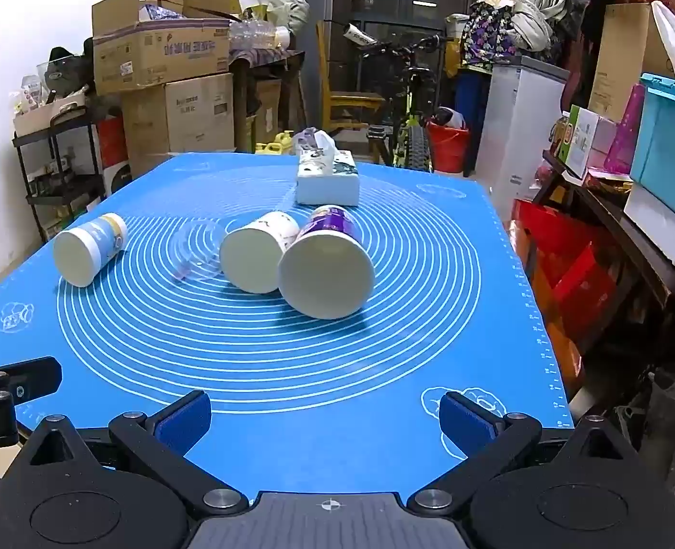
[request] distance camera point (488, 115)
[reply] 1730 mm.
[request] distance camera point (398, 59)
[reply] 1398 mm.
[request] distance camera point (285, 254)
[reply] 287 mm.
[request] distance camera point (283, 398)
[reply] 243 mm.
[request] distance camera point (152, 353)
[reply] 266 mm.
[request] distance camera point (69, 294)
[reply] 322 mm.
